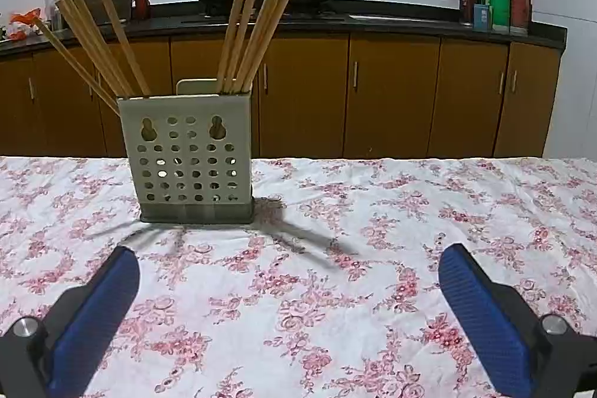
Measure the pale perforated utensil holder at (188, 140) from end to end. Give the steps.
Real size ~ 15.5 cm
Edges: (183, 81), (187, 222)
Size in pixels = sqrt((187 - 183)**2 + (222 - 81)**2) = 141 px
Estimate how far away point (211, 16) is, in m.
1.627
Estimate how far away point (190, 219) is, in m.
0.386
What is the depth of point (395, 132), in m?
1.628
